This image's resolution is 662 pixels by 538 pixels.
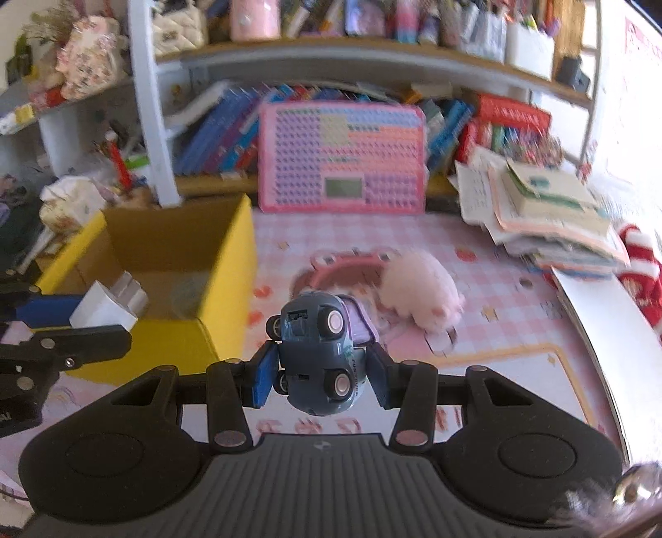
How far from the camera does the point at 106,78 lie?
0.412 metres

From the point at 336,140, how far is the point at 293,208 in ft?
0.513

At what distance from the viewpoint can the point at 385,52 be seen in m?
0.492

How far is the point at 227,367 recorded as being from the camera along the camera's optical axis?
0.096m

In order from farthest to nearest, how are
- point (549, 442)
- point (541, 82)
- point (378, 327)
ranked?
point (541, 82), point (378, 327), point (549, 442)

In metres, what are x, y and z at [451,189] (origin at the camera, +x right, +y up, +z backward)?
(0.281, 0.183, -0.595)

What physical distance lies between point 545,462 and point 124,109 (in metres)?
1.082

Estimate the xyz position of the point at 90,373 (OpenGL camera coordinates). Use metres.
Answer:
(-0.264, -0.113, -0.271)

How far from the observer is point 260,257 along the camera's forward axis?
48.0 cm

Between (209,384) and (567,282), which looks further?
(567,282)

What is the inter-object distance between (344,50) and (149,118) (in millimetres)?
409

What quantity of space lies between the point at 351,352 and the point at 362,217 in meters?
0.469

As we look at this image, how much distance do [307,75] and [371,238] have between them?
47.6 centimetres

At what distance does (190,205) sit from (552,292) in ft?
1.880

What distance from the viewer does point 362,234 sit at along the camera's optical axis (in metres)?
0.528

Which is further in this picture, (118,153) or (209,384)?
(118,153)

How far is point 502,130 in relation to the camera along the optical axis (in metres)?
0.604

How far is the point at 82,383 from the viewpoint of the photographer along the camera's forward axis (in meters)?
0.280

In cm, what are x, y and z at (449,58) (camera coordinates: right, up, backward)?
(26.5, 44.0, -47.0)

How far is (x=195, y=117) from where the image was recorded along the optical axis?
0.527m

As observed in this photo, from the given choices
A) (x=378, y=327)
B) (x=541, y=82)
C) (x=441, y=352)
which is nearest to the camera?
(x=441, y=352)

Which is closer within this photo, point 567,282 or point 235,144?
point 567,282

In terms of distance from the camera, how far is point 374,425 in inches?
10.62
